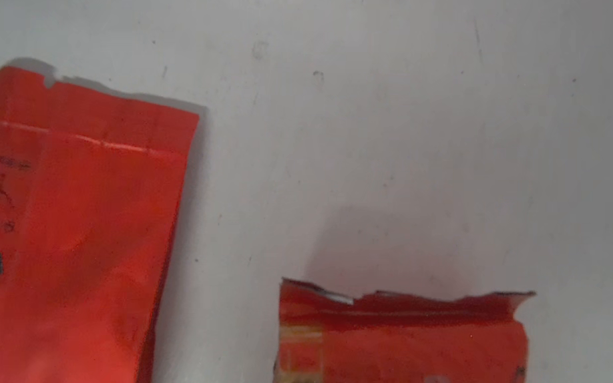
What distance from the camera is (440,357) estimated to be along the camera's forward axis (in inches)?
3.83

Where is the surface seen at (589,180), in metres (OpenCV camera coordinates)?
(0.076, -0.003, 0.132)

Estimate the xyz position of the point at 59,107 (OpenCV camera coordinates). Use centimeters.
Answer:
(-6.1, -1.9, 10.4)

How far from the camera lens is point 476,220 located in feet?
0.420

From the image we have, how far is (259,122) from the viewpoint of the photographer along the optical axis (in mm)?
119

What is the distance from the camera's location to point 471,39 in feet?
0.417

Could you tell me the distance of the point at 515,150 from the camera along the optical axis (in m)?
0.129

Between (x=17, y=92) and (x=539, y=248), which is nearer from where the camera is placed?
(x=17, y=92)

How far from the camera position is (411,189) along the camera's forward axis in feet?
0.411

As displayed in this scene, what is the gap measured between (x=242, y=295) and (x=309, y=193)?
0.031m

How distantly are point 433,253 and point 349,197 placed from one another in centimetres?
2.7

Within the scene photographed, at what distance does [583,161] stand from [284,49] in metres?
0.086

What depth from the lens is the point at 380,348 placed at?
94 mm

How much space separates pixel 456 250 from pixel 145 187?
84 mm

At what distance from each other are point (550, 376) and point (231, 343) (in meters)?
0.089

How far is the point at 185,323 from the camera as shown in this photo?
11.7 cm

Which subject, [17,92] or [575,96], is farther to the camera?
[575,96]

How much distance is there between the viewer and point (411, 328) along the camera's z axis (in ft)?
0.323

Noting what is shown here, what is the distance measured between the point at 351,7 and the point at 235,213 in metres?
0.060

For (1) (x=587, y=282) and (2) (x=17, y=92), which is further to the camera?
(1) (x=587, y=282)

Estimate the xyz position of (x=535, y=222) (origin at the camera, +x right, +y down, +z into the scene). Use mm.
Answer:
(62, 8, 130)
